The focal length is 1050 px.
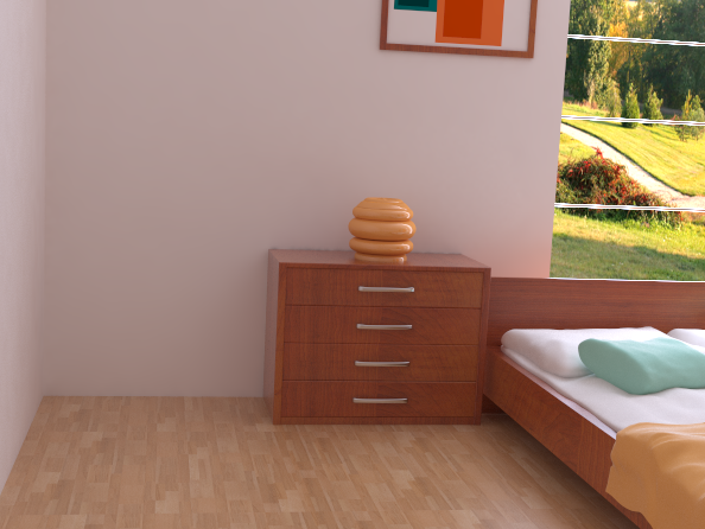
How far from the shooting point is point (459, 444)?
3839mm

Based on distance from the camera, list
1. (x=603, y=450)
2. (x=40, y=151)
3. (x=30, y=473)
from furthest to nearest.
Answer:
(x=40, y=151)
(x=30, y=473)
(x=603, y=450)

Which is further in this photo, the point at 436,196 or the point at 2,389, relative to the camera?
the point at 436,196

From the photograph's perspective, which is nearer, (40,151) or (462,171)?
(40,151)

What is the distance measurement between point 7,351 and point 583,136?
4.39 metres

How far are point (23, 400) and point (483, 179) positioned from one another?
2037 mm

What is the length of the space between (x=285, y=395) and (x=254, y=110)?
114cm

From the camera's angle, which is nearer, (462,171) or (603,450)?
(603,450)

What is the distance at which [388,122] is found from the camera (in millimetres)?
4295

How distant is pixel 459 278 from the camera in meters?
4.01

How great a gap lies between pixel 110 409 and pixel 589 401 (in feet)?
6.01

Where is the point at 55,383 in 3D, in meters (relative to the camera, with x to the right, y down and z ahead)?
(-1.20, 0.48, 4.20)

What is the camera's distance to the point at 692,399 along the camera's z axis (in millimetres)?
3364

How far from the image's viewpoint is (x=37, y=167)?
3834 millimetres

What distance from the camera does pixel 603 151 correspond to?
21.9 feet

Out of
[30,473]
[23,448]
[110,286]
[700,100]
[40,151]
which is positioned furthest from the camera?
[700,100]

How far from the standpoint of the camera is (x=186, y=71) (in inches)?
162

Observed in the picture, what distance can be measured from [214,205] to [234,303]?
0.41m

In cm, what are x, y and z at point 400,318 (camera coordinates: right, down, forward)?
(18, 21, 399)

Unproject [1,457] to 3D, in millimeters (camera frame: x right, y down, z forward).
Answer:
(-1043, 573, 3097)

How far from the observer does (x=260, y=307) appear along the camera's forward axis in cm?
431

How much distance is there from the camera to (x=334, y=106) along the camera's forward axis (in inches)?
167

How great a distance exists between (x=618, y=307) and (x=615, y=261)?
2.53 m
